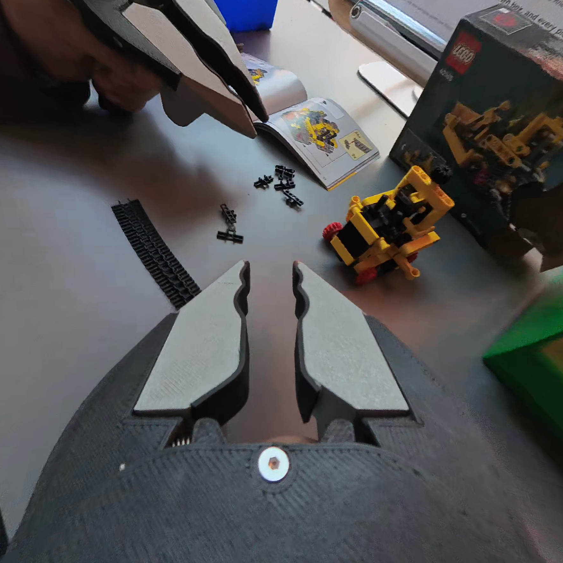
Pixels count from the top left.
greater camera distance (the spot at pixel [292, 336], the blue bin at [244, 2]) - The blue bin at [244, 2].
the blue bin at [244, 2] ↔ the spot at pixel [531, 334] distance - 0.50 metres.
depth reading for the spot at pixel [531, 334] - 0.17 metres.
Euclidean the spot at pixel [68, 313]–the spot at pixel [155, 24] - 0.19 metres.
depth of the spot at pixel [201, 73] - 0.18 metres.
